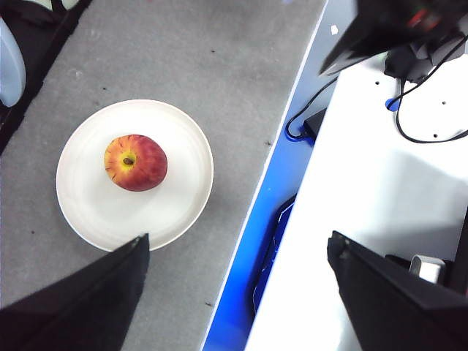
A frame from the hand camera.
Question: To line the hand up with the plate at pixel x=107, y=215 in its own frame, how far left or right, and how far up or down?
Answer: Move the gripper 169 millimeters to the left and 125 millimeters down.

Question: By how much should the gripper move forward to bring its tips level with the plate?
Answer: Roughly 268 millimeters ahead of the tips.

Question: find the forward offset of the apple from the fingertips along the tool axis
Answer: Something like 250 millimeters.

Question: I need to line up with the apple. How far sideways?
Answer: Should be 120 millimeters to the left.

